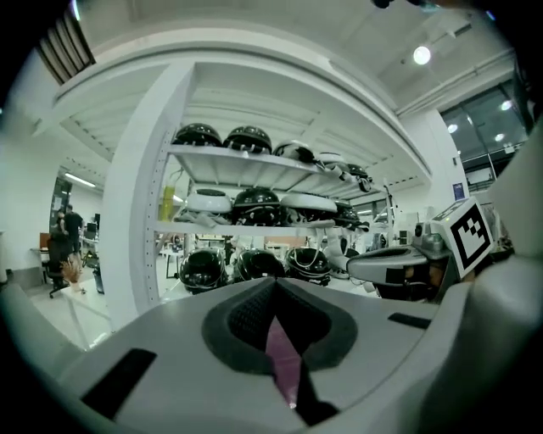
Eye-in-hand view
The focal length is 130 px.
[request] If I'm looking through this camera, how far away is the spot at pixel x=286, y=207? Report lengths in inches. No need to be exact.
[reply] 34 in
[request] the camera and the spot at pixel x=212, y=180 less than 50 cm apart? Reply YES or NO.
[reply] NO
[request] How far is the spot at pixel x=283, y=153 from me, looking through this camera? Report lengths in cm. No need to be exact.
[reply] 82 cm
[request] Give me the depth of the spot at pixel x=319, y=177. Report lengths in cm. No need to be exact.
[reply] 98 cm
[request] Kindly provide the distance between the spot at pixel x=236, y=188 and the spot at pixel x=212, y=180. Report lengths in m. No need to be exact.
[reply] 0.23 m
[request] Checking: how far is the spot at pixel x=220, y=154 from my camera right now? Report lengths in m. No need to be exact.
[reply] 0.63 m
